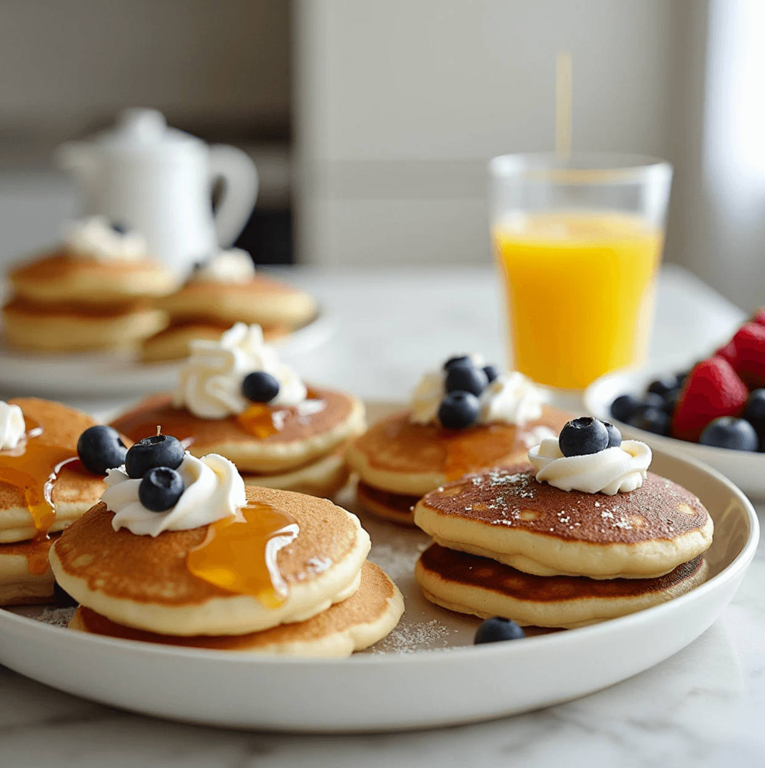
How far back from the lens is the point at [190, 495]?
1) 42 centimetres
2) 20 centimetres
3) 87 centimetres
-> 1
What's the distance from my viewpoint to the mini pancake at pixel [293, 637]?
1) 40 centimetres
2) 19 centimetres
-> 1
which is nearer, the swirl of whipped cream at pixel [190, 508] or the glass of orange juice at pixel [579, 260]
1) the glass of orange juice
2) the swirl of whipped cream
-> 2
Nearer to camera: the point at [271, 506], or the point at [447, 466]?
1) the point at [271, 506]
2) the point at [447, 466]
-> 1
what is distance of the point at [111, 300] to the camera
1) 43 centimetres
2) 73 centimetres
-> 2
